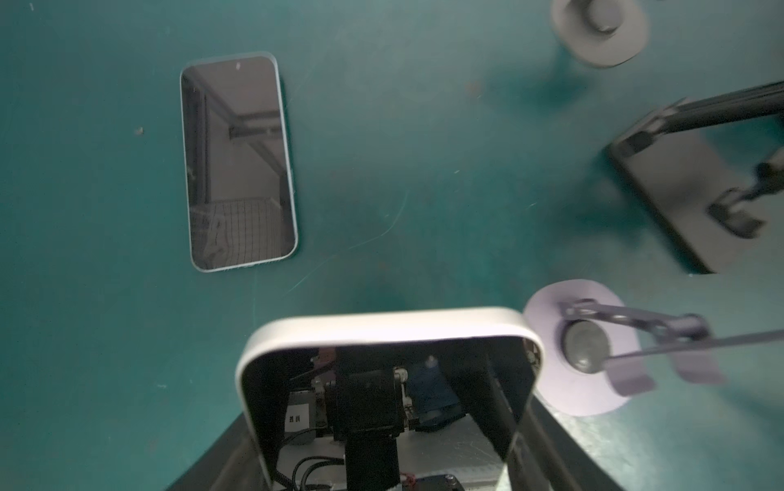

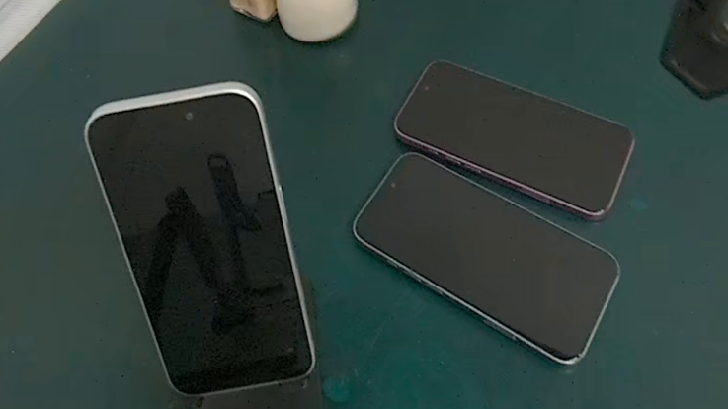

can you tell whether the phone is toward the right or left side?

Right.

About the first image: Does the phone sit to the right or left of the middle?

Left.

